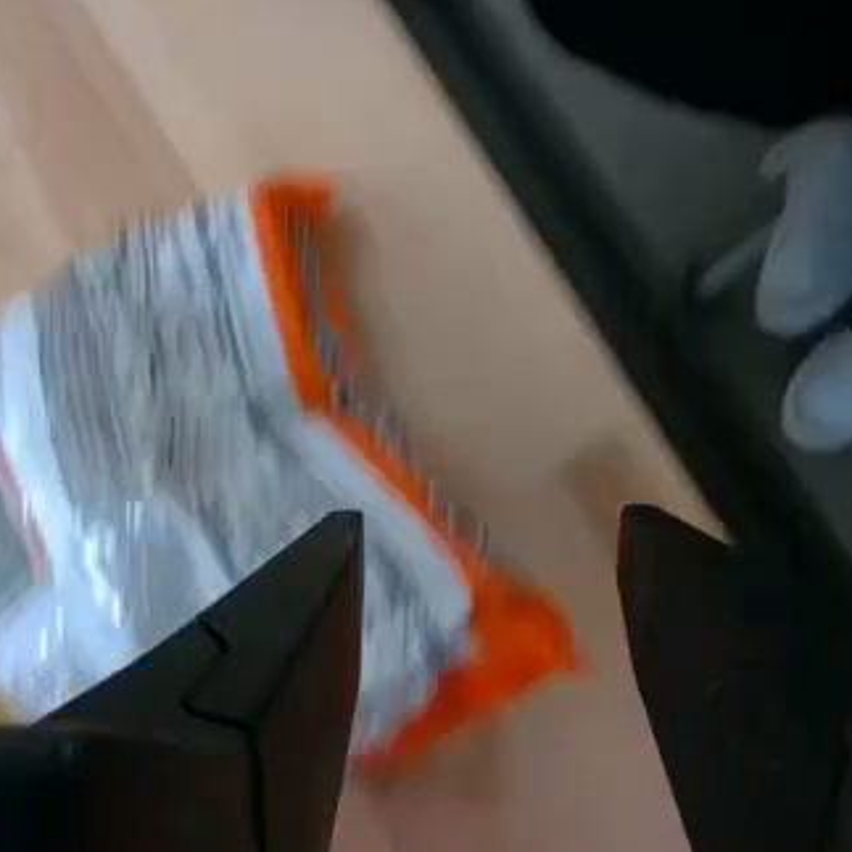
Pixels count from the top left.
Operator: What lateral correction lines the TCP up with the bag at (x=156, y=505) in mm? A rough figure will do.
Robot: left: 54
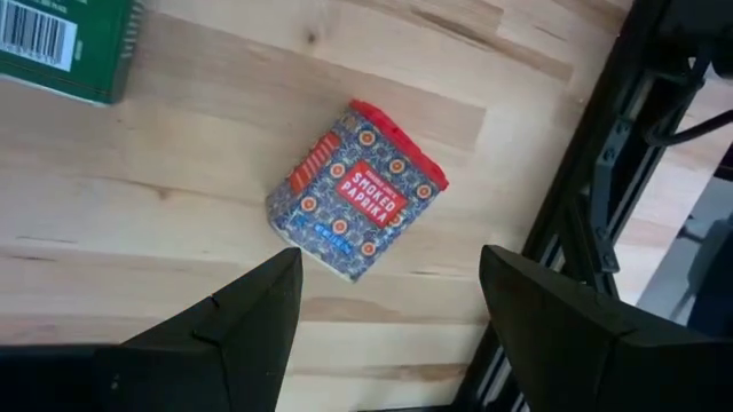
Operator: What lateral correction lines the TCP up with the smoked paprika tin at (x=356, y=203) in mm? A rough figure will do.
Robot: left: 15
